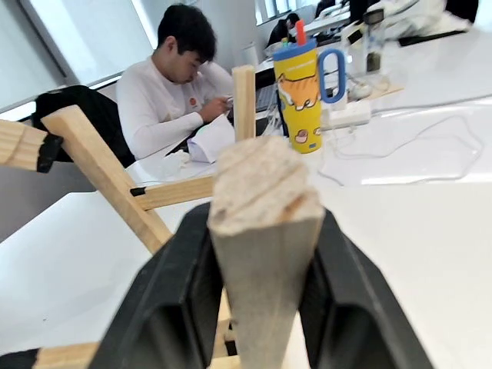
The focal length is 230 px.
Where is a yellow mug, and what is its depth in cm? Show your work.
Pixel: (297, 72)
Opposite edges: (306, 43), (320, 147)
Span in the image = √((320 - 306)² + (147 - 43)²) = 105 px
True span ≈ 20.5 cm
Depth = focal length × true span / span in the image = 230 × 20.5 / 105 = 44.9 cm
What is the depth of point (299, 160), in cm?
7.4
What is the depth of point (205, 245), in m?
0.07
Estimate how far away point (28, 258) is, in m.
0.52
